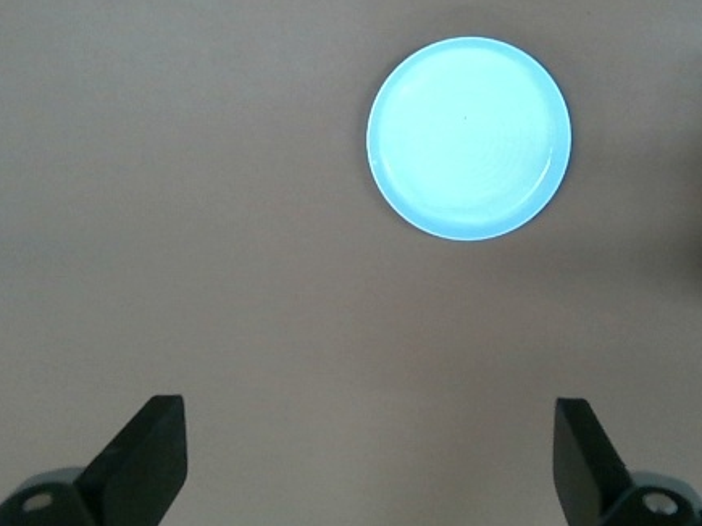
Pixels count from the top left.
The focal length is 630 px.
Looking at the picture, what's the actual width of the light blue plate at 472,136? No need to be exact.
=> 19 centimeters wide.
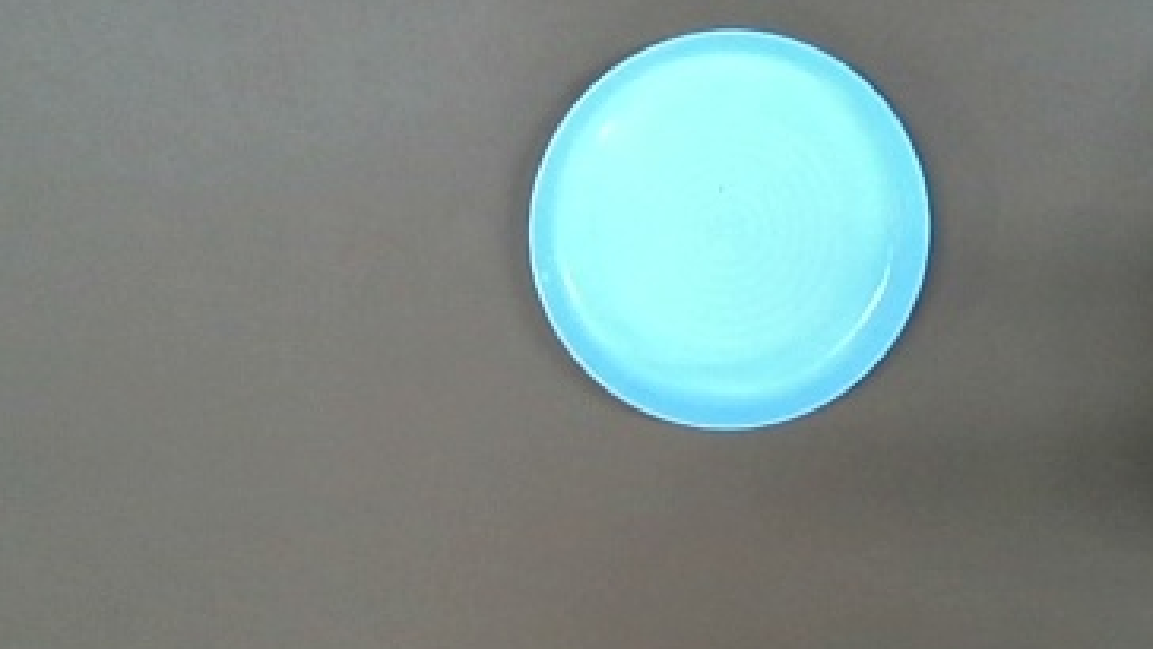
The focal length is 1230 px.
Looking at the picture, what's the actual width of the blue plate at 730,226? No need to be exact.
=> 19 centimeters wide.
